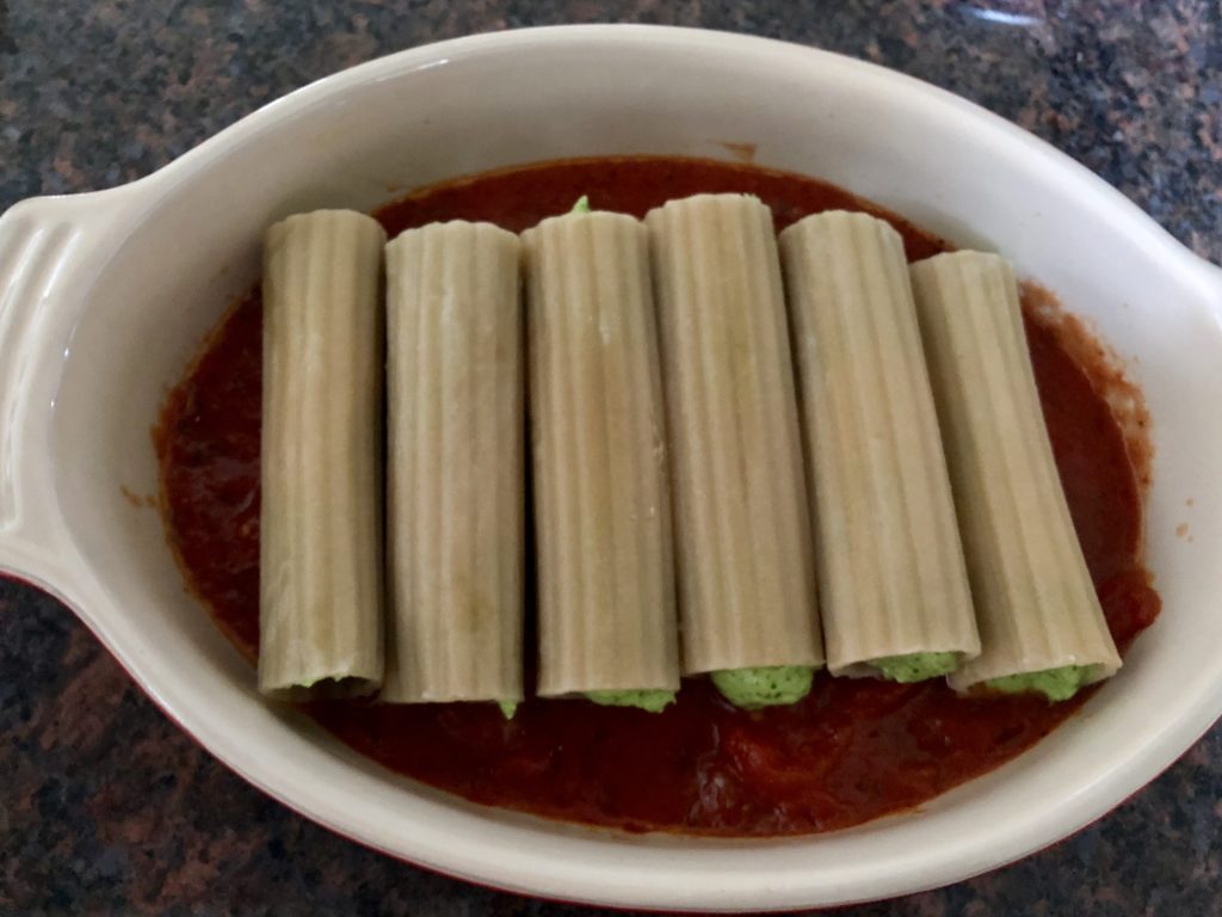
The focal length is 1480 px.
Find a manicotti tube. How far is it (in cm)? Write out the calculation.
Position in the image: (734, 451)
Endpoints: (709, 195), (760, 705)
Size in the image = √((760 - 709)² + (705 - 195)²) = 513 px
Real size ≈ 10.3 cm
Depth = focal length · real size / size in the image = 1480 · 10.3 / 513 = 29.7 cm
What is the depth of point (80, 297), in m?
0.28
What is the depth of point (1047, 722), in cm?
30.2
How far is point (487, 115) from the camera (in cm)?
32.3
